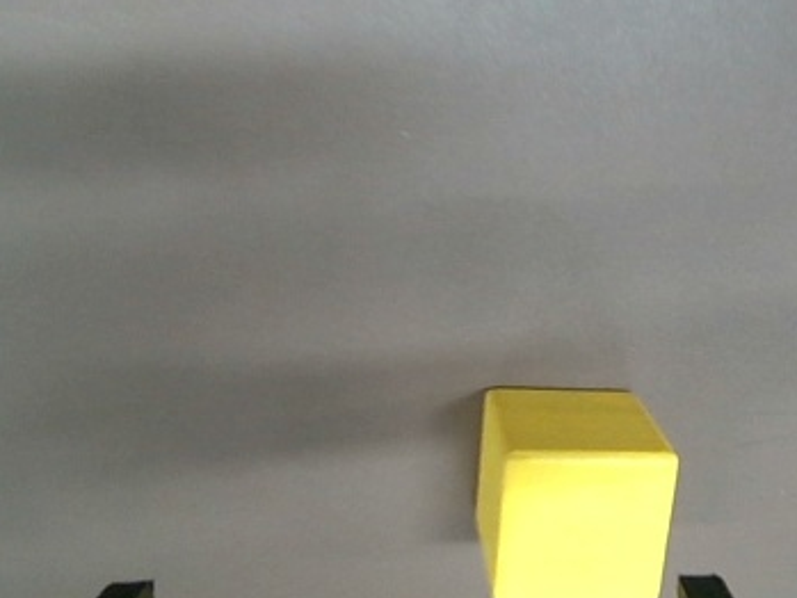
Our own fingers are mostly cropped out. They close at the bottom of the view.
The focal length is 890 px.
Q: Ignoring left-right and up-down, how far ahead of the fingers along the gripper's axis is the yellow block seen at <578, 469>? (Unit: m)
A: Approximately 0.076 m.
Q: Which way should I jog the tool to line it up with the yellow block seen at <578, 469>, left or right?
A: That's right.
